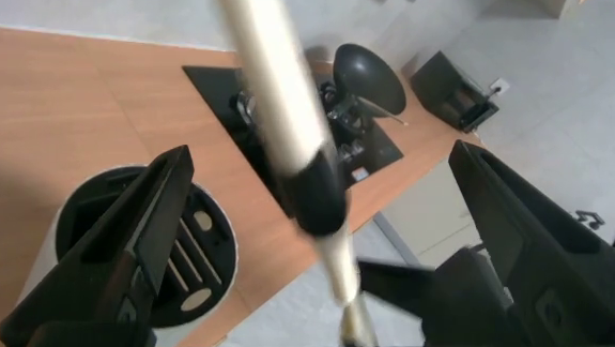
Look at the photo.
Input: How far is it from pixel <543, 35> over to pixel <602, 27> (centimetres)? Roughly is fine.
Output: 23 centimetres
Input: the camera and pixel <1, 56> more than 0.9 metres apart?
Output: no
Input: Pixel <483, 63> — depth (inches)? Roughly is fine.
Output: 76 inches
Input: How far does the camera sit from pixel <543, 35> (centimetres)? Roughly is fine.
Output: 177 centimetres
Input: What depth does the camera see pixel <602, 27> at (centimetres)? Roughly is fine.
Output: 164 centimetres
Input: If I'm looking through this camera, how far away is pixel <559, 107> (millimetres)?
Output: 1768 millimetres
